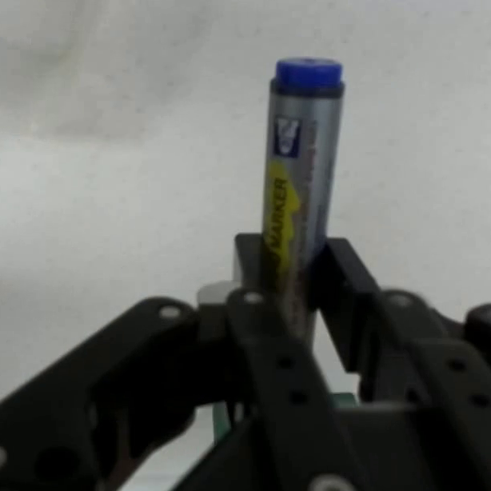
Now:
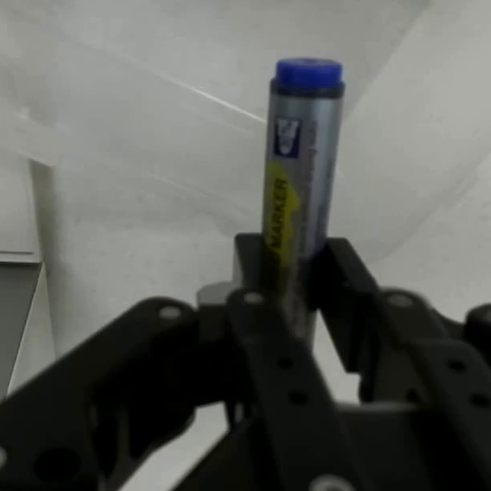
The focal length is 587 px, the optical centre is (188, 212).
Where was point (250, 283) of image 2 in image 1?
on the gripper
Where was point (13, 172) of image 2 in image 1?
out of view
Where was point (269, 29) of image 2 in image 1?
out of view
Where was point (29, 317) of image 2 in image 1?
out of view
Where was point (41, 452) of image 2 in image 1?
on the gripper
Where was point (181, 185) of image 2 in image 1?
out of view
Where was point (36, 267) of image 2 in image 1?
out of view
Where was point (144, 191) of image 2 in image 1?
out of view
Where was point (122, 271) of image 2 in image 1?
out of view
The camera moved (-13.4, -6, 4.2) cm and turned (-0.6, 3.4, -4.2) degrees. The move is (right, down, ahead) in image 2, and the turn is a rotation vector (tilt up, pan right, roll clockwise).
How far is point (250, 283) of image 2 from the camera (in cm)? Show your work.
Match in image 1: it moves with the camera, so can't triangulate
Depth ≈ 14.1 cm
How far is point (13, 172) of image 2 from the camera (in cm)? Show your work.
Match in image 1: out of view, so can't triangulate
Depth ≈ 24.6 cm
